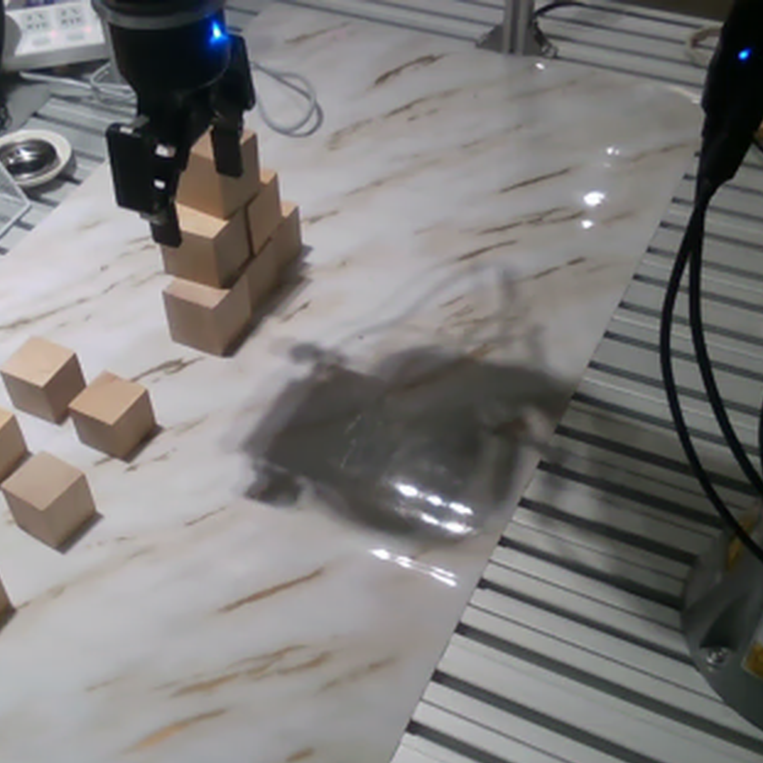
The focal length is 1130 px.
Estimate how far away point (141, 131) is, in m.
0.731
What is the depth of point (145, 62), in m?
0.719
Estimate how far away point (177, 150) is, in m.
0.766
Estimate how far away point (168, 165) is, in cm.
77.0
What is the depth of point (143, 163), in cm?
74.0
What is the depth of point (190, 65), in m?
0.722
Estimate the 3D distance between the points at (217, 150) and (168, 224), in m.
0.092
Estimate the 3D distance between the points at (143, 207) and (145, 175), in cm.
2.3
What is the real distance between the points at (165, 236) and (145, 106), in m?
0.095
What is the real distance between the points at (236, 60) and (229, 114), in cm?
3.8
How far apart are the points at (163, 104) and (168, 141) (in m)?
0.028
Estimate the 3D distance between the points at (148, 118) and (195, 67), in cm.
4.8
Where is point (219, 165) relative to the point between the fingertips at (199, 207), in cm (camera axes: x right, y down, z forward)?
1.2, -3.7, 2.2
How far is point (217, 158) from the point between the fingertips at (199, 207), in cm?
4.6
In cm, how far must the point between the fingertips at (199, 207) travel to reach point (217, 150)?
4.8
